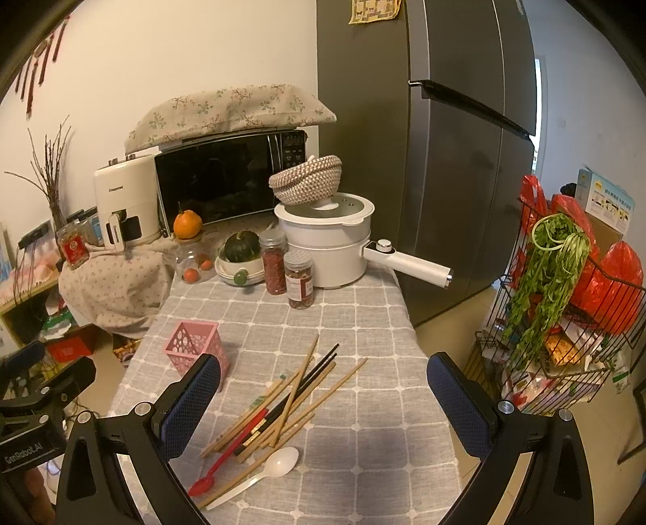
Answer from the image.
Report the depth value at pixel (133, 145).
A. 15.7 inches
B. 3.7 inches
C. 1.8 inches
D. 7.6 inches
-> A
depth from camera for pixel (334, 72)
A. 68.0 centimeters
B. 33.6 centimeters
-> A
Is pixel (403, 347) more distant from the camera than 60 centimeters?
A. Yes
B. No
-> B
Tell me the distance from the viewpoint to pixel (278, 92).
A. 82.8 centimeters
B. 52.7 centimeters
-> B
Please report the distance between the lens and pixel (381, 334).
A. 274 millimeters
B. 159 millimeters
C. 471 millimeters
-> C
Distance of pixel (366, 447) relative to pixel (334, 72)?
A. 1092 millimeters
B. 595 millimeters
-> A
